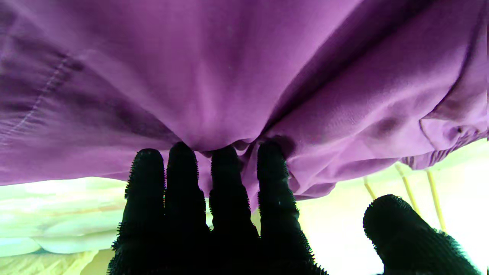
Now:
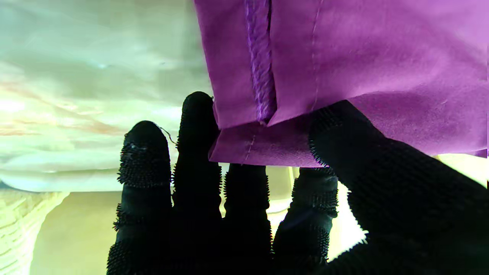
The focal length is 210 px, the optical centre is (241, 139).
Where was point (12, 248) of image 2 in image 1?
out of view
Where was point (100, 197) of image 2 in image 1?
hidden
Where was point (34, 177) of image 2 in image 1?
[68, 241]
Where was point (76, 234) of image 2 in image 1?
out of view
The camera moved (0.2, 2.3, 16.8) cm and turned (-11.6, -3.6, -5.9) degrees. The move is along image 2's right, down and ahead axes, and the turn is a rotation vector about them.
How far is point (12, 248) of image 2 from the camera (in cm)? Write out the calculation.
Same point in image 1: out of view, so can't triangulate
Depth by eye ≈ 37.7 cm
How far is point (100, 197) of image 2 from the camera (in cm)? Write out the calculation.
Same point in image 1: hidden, so can't triangulate
Depth by eye ≈ 42.3 cm
